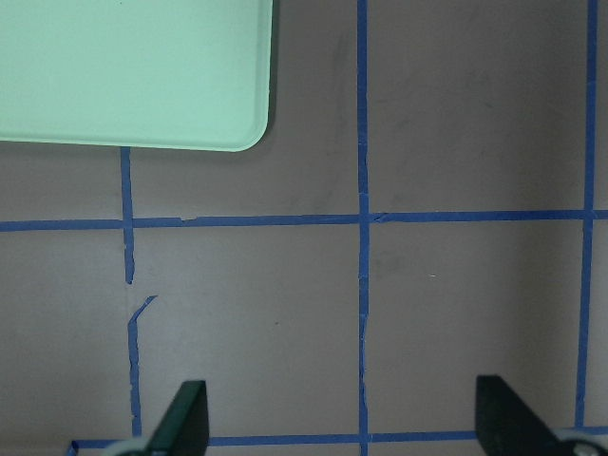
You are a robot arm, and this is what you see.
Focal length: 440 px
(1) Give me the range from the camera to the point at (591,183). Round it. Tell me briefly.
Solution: In camera coordinates, the point at (591,183) has a depth of 18 inches.
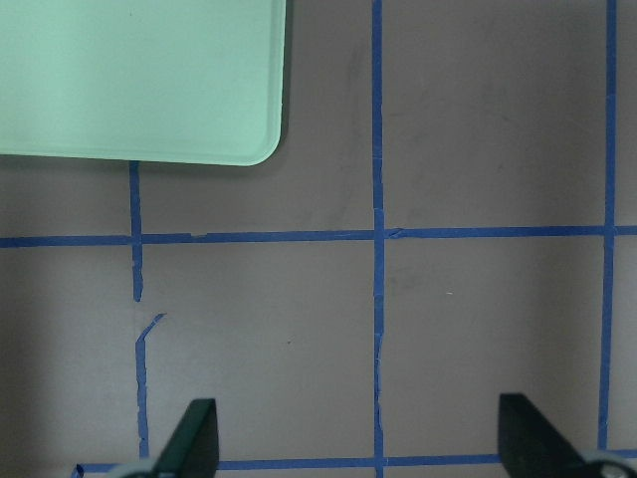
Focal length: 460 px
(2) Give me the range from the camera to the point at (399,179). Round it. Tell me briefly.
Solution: In camera coordinates, the point at (399,179) has a depth of 18 inches.
